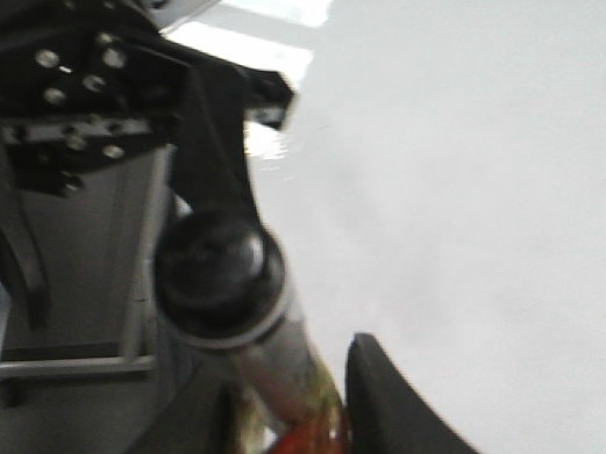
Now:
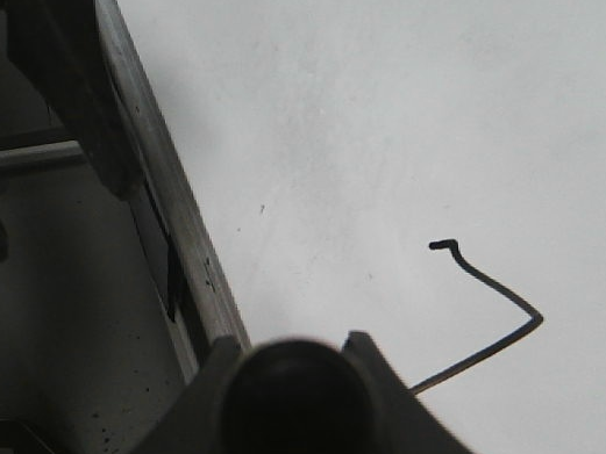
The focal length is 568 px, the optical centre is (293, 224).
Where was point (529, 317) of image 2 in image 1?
out of view
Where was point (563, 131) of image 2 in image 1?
[590, 384]
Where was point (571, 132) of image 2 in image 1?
[597, 386]
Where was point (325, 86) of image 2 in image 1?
[375, 323]
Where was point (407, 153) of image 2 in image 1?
[448, 390]
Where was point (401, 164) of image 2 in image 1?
[443, 399]
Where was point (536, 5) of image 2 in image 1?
[557, 275]
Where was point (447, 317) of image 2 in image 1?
out of view
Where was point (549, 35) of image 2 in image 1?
[570, 300]
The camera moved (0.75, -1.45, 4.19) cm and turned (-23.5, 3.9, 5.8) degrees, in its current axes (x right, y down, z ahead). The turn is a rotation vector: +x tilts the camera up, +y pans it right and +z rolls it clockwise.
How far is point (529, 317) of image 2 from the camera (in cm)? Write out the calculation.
Match in image 1: out of view, so can't triangulate
Depth by eye ≈ 22.9 cm
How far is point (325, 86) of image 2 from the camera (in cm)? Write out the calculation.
Match in image 1: (375, 323)
Lens distortion: small
Without the rotation = (375, 323) rotated by (23.5, -3.9, -5.8) degrees = (334, 80)
Parallax in x = 334 − 325 = 9 px, too small to triangulate
Depth by eye ≈ 30.1 cm
